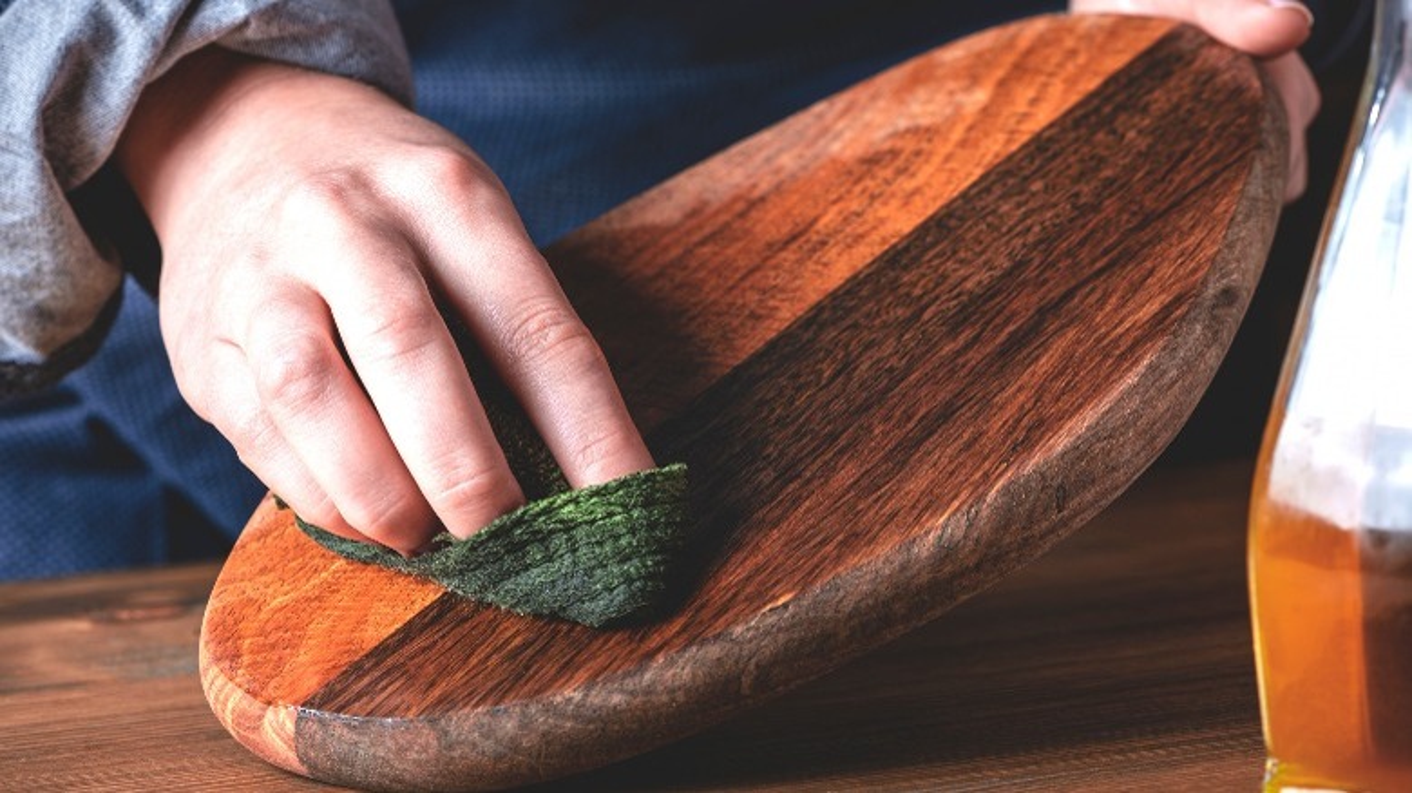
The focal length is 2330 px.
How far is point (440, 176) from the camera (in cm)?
68.9
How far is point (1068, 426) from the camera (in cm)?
63.3
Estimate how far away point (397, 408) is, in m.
0.638
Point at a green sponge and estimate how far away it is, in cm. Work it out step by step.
Position in the image: (553, 529)
Edges: (295, 518), (679, 558)
Apparent size = √((679 − 295)² + (558 − 518)²) = 386 px
Physical size ≈ 10.5 cm
Distance from the camera = focal length × physical size / apparent size = 2330 × 10.5 / 386 = 63.4 cm
